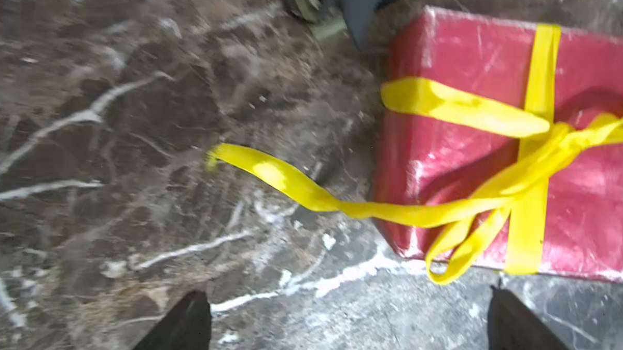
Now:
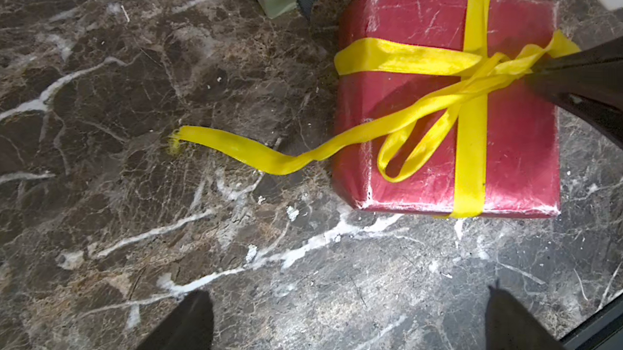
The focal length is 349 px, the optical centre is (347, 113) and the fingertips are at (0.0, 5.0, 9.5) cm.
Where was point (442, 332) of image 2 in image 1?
out of view
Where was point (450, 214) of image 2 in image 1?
[501, 271]
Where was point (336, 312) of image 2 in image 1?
[368, 348]
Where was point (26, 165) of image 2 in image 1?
[78, 173]
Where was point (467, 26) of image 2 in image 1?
[532, 64]
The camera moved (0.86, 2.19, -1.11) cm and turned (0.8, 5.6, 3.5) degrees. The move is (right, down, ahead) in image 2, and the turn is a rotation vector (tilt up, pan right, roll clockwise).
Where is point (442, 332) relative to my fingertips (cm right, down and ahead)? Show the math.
Match in image 1: out of view, so can't triangulate
Depth by eye ≈ 27.5 cm
Right of the camera ≈ 7.6 cm
Down from the camera ≈ 16.2 cm
From the fingertips = (right, down, depth) − fingertips = (7.6, 16.2, 27.5) − (0.0, 5.0, 9.5) = (7.6, 11.2, 18.0) cm
Would closing now pinch that exact spot? no
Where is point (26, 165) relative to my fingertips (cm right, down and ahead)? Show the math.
Match in image 1: (78, 173)
Lens distortion: small
Corrected for the turn = (78, 173) rotated by (-0.8, -5.6, -3.5) degrees = (23, 202)
Shift in y = 202 − 165 = 37 px
Pixels from centre = 202 − 113 = 89 px
Depth = (focal length × move down − pixels from centre × move ahead) ÷ shift = (349 × 2.19 − 89 × (-1.11)) ÷ 37 = (764.31 − (-98.79)) ÷ 37 = 863.1 ÷ 37 = 23.3 cm
Right of the camera ≈ -21.5 cm
Down from the camera ≈ 3.2 cm
From the fingertips = (right, down, depth) − fingertips = (-21.5, 3.2, 23.3) − (0.0, 5.0, 9.5) = (-21.5, -1.8, 13.8) cm
Would closing now pinch that exact spot? no
